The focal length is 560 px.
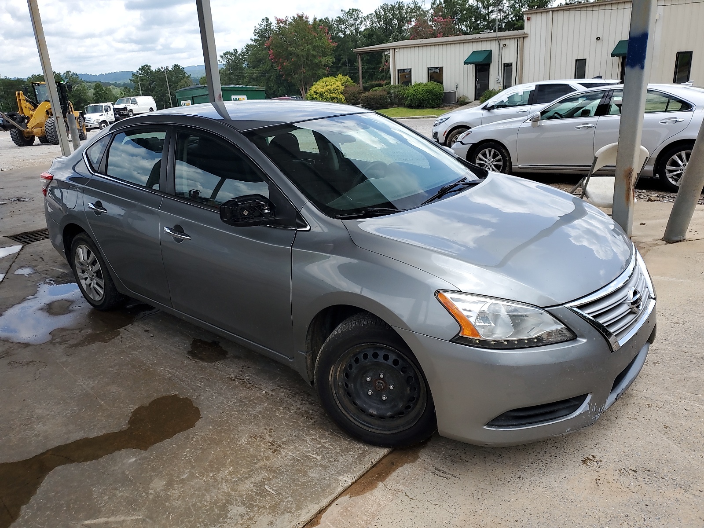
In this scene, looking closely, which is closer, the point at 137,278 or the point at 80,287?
the point at 137,278

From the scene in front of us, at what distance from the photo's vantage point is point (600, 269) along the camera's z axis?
2654 mm

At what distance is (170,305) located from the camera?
12.5ft

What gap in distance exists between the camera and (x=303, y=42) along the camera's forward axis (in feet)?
165

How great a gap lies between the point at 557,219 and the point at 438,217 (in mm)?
671

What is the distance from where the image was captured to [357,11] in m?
72.4

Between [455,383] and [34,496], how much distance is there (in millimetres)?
2049

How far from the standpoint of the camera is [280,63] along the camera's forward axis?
52031 mm

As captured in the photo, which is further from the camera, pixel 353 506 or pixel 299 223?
pixel 299 223

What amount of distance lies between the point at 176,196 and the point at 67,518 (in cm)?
190

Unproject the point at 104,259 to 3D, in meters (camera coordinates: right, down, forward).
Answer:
(-1.90, -0.04, 4.30)

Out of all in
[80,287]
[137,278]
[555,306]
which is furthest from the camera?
[80,287]

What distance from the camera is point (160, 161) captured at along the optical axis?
3746 mm

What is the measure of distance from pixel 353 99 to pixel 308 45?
17.0m

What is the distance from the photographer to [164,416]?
323 cm

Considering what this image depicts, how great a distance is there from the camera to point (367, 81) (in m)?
54.3

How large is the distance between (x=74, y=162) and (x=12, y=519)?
9.81 feet

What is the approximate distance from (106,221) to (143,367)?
3.67ft

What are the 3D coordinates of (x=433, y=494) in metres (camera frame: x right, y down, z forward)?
(0.36, 1.04, 2.52)

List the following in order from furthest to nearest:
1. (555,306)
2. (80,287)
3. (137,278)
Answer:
(80,287)
(137,278)
(555,306)

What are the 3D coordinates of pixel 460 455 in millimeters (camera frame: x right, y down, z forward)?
(537, 948, 2775)

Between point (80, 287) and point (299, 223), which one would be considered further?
point (80, 287)

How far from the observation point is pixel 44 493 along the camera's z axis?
2.67 meters
